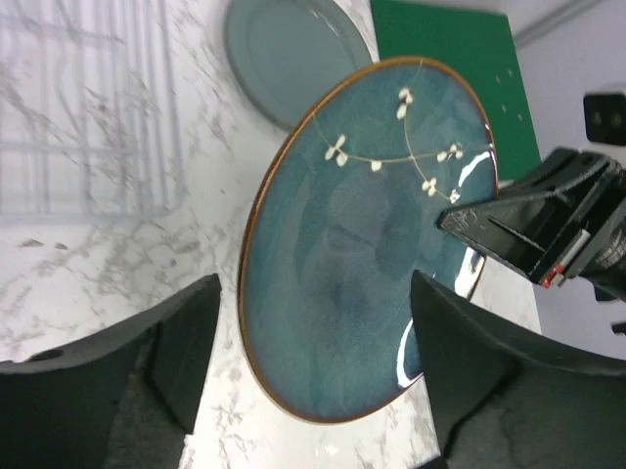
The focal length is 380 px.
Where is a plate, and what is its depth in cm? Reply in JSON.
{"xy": [394, 147], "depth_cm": 22.1}
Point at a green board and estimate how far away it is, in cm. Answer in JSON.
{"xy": [468, 39], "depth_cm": 64.7}
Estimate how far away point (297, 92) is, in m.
0.47
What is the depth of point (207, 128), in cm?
41.1
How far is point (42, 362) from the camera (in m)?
0.07
